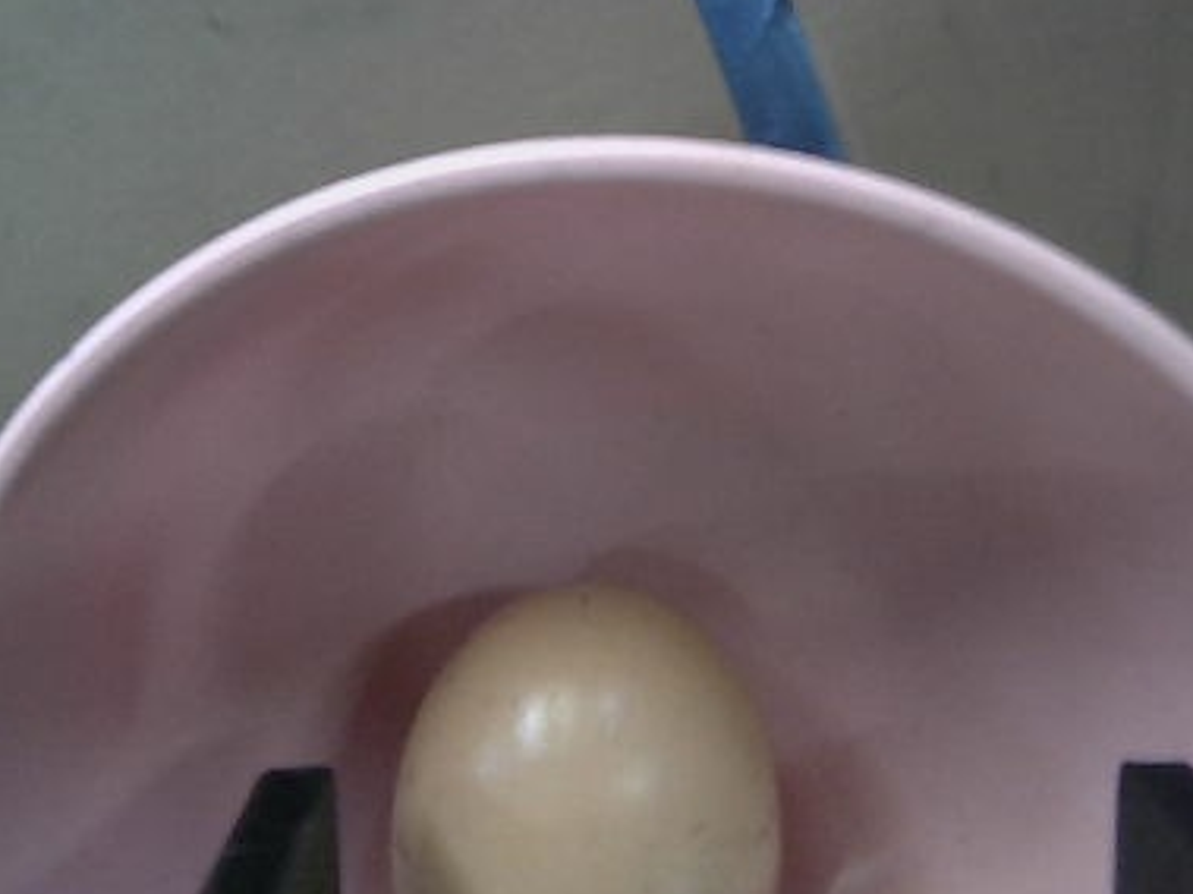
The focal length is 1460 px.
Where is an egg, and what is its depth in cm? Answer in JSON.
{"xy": [587, 801], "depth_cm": 14.9}
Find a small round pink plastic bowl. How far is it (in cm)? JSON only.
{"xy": [999, 549], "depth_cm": 16.0}
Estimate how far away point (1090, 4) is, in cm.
15.7
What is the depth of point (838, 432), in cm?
16.3
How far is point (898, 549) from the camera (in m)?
0.168
